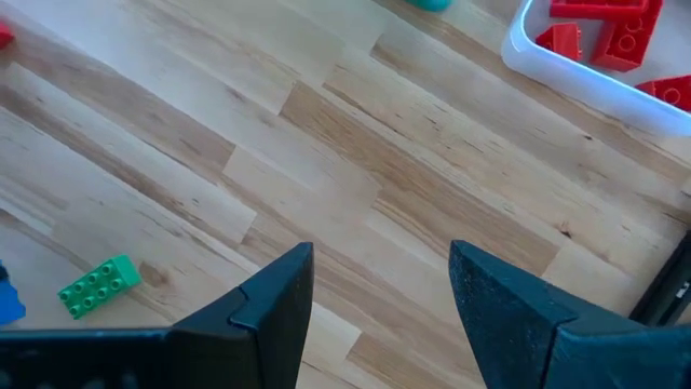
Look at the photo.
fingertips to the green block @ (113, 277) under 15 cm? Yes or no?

no

